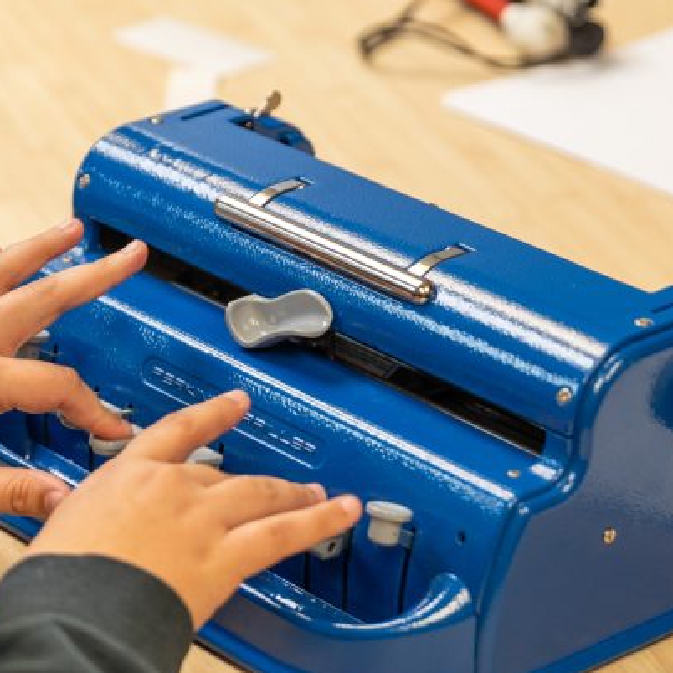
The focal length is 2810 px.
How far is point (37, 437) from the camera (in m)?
1.421
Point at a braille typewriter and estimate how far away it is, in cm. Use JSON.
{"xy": [422, 417], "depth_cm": 129.1}
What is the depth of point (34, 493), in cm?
130.8
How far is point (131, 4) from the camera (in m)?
1.959
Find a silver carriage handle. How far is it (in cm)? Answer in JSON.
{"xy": [332, 246], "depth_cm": 132.9}
